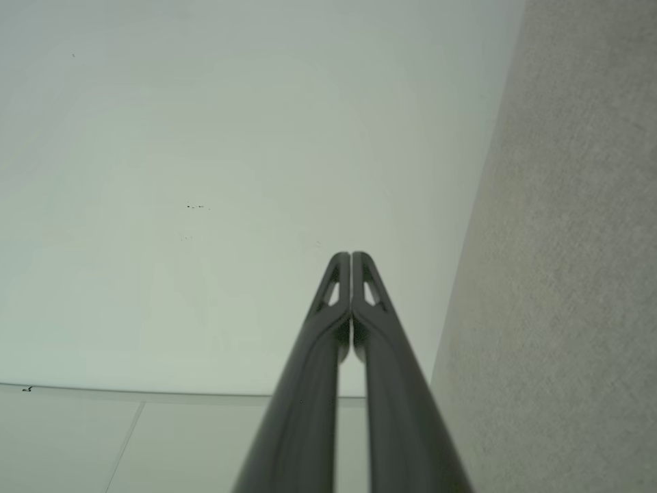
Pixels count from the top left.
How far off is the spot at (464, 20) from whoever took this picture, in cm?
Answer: The depth is 45.8 centimeters.
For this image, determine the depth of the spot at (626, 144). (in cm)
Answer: Roughly 15.8 centimeters from the viewpoint.
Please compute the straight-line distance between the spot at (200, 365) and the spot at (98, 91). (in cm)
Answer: 73.0 centimeters
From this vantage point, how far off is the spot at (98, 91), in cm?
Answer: The depth is 57.6 centimeters.
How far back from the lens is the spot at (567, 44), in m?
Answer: 0.207 meters.
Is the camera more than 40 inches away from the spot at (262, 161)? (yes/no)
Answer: no
